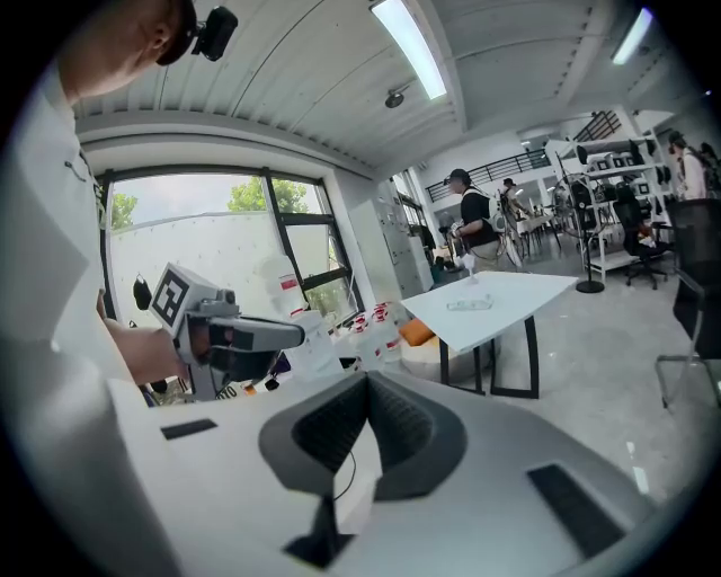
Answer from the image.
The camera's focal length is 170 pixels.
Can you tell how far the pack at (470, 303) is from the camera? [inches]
~25.1 in

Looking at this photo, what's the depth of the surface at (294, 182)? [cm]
~205.7 cm

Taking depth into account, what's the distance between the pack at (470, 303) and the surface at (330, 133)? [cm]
~259.6 cm

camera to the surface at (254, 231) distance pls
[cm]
~157.8 cm

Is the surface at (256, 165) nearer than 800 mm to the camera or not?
no

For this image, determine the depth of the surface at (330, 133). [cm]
~181.5 cm

